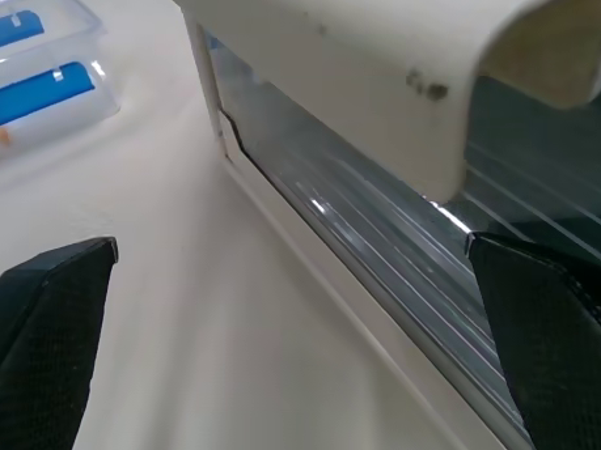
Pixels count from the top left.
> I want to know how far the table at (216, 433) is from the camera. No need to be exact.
19 centimeters
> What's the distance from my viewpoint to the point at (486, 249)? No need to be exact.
10 centimeters
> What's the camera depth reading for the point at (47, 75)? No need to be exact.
32 centimeters
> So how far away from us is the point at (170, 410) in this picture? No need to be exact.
20 centimeters
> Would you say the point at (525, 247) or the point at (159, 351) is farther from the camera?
The point at (159, 351)
